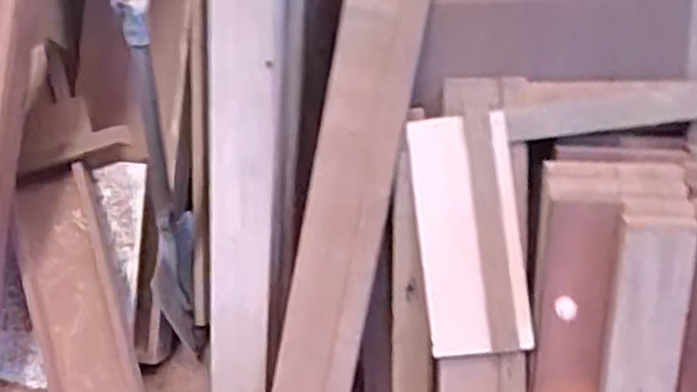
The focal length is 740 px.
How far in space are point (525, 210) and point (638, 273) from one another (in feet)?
0.731

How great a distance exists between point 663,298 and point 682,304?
0.101 feet

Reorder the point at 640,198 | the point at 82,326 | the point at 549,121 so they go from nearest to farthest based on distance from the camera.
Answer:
the point at 640,198 < the point at 549,121 < the point at 82,326

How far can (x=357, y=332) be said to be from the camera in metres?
1.548

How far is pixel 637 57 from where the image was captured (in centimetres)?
140.1

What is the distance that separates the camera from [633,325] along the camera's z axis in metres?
1.284

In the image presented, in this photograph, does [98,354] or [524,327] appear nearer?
[524,327]

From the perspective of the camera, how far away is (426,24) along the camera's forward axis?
1.385m

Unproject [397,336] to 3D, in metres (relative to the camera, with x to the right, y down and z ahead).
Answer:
(0.101, 0.288, 1.516)

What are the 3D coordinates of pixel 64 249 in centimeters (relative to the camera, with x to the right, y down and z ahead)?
(-64.3, 12.1, 168.0)

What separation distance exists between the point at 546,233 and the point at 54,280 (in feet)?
3.611

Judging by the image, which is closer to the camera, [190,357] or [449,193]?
[449,193]

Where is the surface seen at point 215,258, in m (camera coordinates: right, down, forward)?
(-0.317, 0.148, 1.769)

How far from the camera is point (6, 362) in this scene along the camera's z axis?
1.738 metres

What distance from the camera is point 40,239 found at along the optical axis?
5.509 ft

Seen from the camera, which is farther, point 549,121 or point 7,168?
point 7,168

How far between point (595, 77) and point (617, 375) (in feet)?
1.811

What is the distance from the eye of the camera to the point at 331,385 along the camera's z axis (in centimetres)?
156.2

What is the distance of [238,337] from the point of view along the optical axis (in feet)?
6.033

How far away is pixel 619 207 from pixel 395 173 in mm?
430

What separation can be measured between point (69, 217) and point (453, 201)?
85.7 cm

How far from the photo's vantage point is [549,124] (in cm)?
138.6

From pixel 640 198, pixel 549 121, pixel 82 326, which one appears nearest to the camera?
pixel 640 198
